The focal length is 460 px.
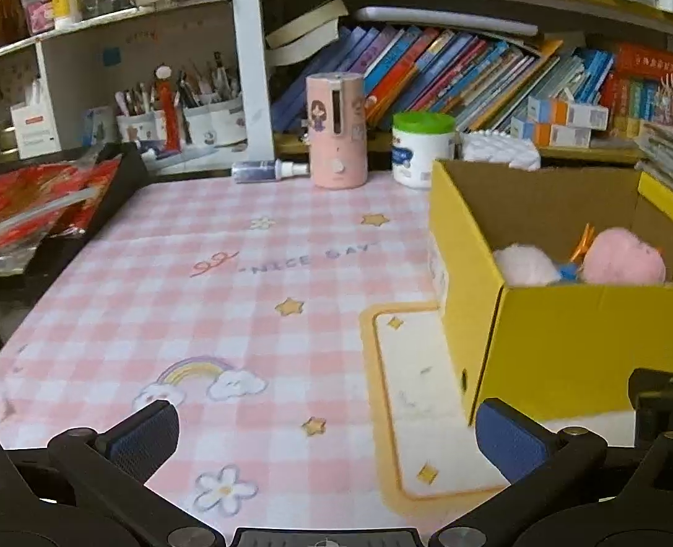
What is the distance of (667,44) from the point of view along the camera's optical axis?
809 mm

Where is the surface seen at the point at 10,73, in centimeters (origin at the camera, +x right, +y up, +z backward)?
(-82.2, 52.0, -88.3)

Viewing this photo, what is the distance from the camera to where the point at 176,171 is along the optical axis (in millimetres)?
800

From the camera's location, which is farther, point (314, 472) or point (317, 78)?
point (317, 78)

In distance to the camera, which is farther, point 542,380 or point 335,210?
point 335,210

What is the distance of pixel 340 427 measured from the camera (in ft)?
1.005

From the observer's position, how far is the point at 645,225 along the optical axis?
1.346 feet

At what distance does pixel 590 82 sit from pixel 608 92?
1.90 inches

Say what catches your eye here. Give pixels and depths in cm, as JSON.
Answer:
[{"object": "pink cylinder", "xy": [337, 130], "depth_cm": 62.1}, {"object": "pink checked tablecloth", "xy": [202, 311], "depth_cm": 42.8}]

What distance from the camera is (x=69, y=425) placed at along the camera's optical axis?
30.4 cm

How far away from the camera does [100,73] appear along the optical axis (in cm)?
88.3

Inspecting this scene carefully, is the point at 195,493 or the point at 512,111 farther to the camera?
the point at 512,111

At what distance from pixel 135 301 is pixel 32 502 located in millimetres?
415

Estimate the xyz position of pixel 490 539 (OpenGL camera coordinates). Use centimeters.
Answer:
(2.3, -4.0, -5.8)

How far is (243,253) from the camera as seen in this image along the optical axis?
0.518 m

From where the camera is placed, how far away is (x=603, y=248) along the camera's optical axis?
1.159ft

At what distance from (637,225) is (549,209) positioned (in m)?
0.112

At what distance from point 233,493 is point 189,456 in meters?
0.045
